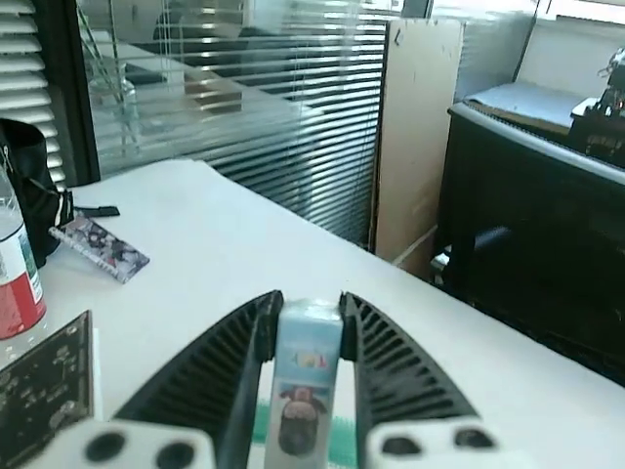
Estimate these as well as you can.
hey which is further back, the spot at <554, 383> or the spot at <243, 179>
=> spot at <243, 179>
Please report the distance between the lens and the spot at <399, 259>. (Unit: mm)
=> 1268
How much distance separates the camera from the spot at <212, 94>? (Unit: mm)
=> 764
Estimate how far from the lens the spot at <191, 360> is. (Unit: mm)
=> 101
